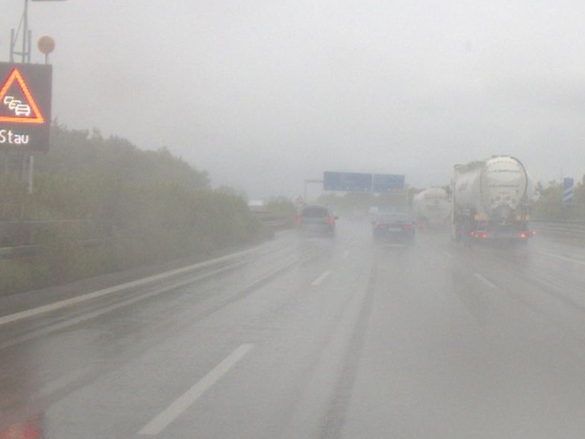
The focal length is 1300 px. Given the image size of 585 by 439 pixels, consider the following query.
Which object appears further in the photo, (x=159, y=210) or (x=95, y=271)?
(x=159, y=210)

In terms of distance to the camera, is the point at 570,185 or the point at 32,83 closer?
the point at 32,83

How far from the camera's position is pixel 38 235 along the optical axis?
24891mm

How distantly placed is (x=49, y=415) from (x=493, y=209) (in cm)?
2847

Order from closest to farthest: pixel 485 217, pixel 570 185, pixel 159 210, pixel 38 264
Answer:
pixel 38 264
pixel 159 210
pixel 485 217
pixel 570 185

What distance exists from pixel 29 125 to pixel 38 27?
1.93m

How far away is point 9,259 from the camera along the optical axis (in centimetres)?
2246

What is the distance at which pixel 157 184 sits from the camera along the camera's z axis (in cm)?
3995

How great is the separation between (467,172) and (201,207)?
44.9 feet

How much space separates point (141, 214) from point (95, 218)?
1.44 m

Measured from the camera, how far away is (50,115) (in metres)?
27.1

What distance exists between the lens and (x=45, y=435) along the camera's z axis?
27481 mm

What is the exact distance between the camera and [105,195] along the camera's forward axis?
32448 mm

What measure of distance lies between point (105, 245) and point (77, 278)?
10.5ft

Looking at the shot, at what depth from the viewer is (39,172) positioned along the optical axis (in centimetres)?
2736

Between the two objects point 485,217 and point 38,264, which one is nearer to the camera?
point 38,264

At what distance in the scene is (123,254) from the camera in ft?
100

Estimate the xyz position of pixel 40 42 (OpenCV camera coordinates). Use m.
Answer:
(-5.12, -3.47, 27.28)

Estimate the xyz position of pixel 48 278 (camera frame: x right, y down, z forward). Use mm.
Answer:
(-4342, 995, 23959)

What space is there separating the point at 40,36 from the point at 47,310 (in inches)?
356

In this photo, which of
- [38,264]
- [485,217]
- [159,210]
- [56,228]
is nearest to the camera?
[38,264]

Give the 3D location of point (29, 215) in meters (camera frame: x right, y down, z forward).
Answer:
(-4.70, -0.07, 24.02)

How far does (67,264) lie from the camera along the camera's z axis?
2531cm
